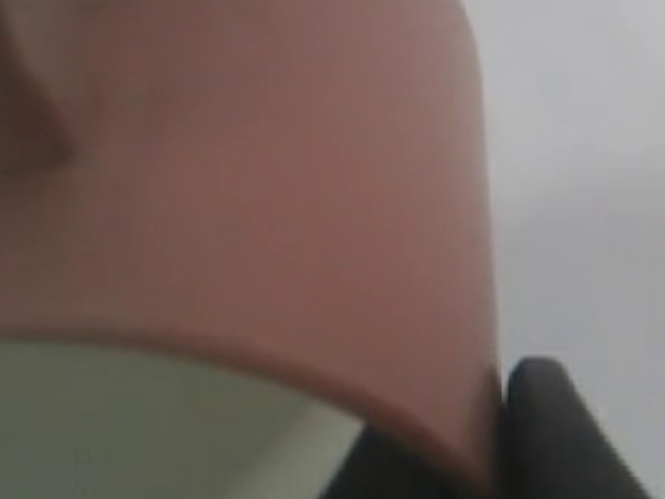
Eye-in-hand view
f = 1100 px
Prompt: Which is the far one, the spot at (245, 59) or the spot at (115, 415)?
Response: The spot at (115, 415)

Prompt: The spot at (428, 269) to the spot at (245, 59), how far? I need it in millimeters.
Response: 27 millimetres

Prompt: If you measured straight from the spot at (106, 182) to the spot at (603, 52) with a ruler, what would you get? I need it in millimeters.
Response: 122 millimetres

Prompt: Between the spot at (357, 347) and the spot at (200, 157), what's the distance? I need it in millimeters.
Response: 21 millimetres

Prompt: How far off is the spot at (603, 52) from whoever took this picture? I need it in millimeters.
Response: 191 millimetres

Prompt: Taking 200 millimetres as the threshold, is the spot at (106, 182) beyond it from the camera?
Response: No

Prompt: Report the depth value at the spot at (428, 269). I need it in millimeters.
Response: 108 millimetres

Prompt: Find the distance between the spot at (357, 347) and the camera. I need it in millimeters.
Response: 94 millimetres

